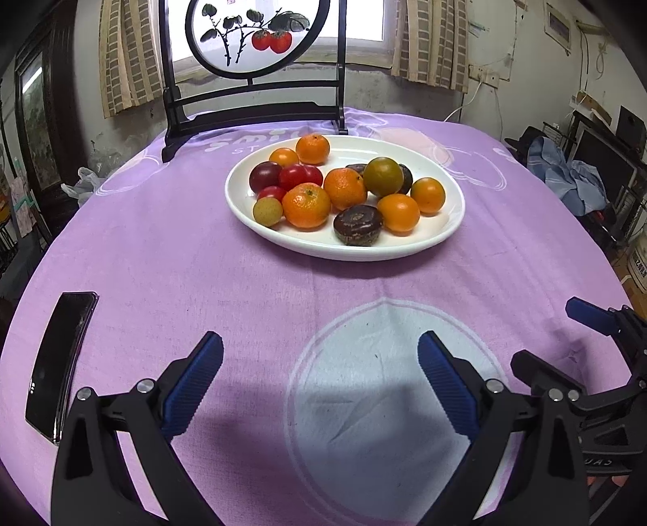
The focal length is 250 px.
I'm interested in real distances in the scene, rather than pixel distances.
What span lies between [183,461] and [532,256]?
1.223 ft

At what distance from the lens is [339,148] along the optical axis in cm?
33.4

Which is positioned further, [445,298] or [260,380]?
[445,298]

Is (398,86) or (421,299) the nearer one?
(421,299)

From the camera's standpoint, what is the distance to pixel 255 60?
325 millimetres

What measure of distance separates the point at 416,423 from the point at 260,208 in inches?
7.90

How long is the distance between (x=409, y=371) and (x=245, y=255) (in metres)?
0.16

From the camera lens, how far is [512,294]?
7.18 inches

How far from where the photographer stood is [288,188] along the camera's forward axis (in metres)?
0.23

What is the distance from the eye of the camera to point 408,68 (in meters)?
0.66

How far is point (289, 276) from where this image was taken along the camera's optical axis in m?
0.19

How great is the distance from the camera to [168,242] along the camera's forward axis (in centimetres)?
22.0

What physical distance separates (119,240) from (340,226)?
255 mm

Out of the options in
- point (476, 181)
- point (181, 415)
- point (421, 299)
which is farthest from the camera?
point (476, 181)

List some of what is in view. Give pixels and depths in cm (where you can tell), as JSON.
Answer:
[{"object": "black phone", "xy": [60, 364]}, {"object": "purple tablecloth", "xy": [182, 263], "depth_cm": 20.2}, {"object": "round persimmon painting", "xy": [254, 36]}, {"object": "greenish citrus", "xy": [383, 177], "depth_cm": 20.8}, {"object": "white oval plate", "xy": [344, 252], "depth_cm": 16.6}]

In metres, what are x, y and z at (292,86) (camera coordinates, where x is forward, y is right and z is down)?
(0.372, -0.051, -0.334)

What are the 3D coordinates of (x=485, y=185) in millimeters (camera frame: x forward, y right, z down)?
(308, 255, -125)

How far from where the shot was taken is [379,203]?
8.39 inches
